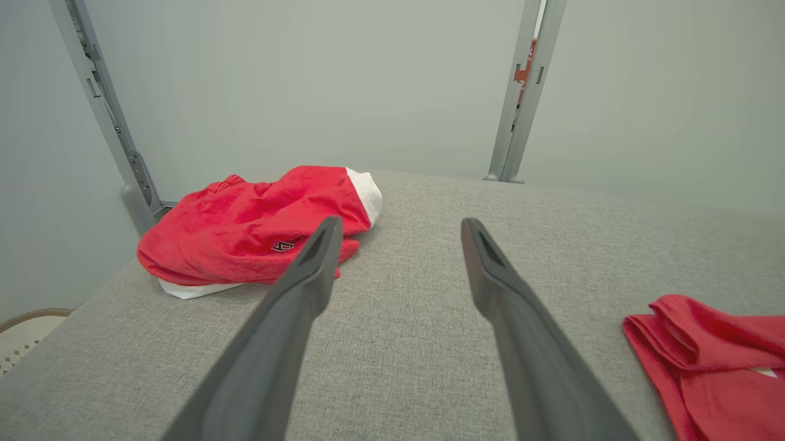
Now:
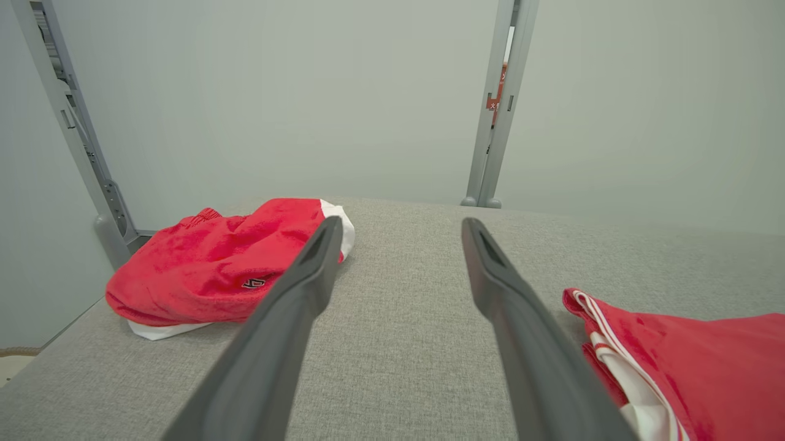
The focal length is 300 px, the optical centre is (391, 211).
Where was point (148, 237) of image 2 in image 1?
[173, 207]
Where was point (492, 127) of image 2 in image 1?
[517, 106]
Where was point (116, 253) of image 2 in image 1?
[143, 221]
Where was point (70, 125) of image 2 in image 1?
[96, 94]
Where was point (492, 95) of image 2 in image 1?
[520, 67]
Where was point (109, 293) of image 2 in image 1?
[141, 252]
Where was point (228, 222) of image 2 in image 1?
[255, 187]
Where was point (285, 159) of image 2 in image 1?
[305, 132]
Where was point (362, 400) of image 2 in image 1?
[393, 363]
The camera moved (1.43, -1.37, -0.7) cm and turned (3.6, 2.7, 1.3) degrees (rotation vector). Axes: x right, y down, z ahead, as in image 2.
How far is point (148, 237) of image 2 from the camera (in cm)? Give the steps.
Same point in image 1: (173, 207)
Lens distortion: small
With the camera's turn undone = (173, 207) rotated by (-3.6, -2.7, -1.3) degrees = (150, 231)
Shift in y = 231 - 237 = -6 px, too small to triangulate
Depth by eye: about 87.1 cm
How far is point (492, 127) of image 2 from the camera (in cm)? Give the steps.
Same point in image 1: (517, 106)
Lens distortion: small
With the camera's turn undone = (517, 106) rotated by (-3.6, -2.7, -1.3) degrees = (496, 126)
Shift in x = 496 - 492 = 4 px, too small to triangulate
Depth by eye: about 71.7 cm
